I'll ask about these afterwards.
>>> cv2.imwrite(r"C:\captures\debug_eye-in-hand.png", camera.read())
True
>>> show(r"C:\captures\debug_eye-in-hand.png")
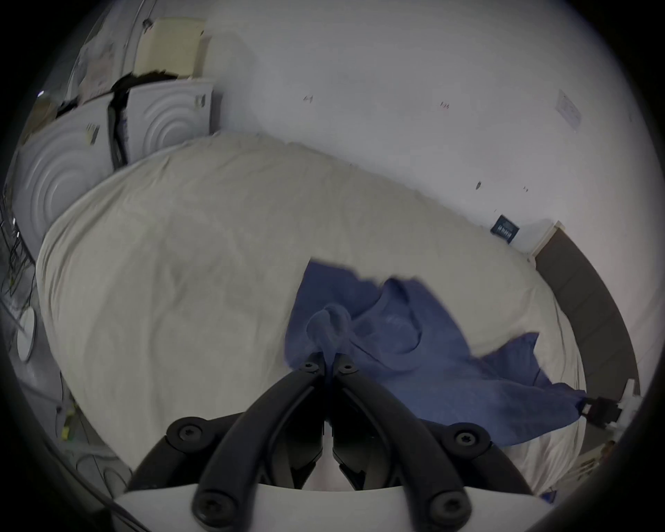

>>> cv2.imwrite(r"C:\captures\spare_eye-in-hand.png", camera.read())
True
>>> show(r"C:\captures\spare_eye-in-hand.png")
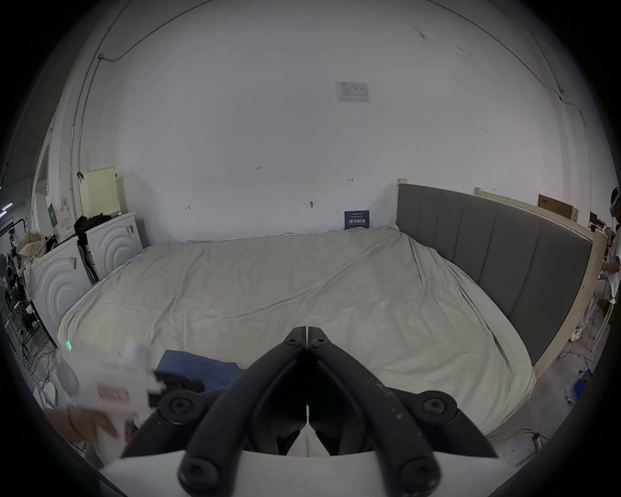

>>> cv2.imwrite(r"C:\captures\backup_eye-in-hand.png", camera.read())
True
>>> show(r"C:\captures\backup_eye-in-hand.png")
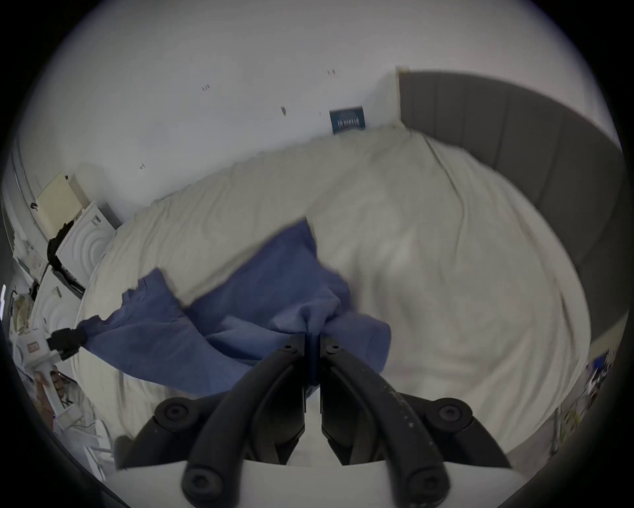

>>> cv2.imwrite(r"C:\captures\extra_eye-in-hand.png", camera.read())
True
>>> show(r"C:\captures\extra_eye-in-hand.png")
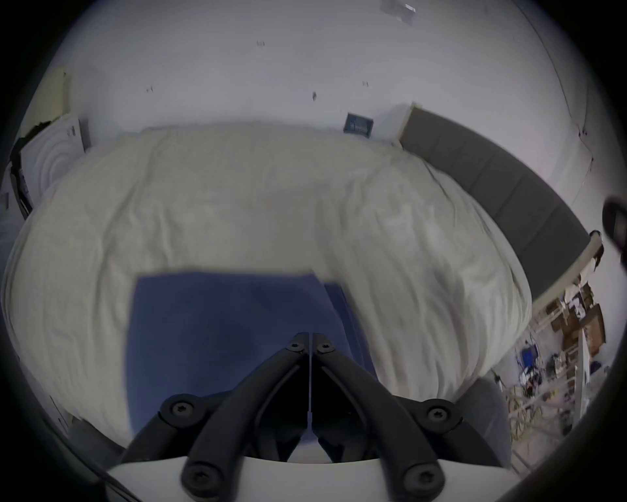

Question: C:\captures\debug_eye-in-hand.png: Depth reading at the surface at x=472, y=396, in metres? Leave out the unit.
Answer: 0.198

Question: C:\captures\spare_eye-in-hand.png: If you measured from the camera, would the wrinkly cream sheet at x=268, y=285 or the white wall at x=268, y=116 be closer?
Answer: wrinkly cream sheet

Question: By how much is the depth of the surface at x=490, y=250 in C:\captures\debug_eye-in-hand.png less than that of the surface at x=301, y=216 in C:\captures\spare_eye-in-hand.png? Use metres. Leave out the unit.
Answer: 0.626

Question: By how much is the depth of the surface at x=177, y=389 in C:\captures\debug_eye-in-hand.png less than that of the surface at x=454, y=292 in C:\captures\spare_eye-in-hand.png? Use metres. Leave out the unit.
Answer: 0.316

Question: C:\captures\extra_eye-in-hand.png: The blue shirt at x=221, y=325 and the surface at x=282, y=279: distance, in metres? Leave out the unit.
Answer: 0.083

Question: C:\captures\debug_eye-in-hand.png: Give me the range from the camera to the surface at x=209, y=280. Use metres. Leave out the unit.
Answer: 0.235

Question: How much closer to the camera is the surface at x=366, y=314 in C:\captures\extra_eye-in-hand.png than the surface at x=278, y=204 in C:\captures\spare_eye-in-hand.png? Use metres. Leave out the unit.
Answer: 1.007

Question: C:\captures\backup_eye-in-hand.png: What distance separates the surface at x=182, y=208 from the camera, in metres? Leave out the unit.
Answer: 0.603

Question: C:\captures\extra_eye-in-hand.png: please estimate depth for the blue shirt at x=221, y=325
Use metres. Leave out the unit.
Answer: 0.155

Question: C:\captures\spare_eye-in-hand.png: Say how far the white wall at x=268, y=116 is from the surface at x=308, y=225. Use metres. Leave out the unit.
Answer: 0.800

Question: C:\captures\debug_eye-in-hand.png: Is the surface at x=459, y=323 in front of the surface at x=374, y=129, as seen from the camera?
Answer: yes

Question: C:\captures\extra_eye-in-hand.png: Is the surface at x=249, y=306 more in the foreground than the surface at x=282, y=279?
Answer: yes

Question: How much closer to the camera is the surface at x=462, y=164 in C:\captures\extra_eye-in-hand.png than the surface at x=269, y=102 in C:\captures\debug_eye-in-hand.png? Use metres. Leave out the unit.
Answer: 0.254

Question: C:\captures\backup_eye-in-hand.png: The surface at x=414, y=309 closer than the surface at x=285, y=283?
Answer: yes

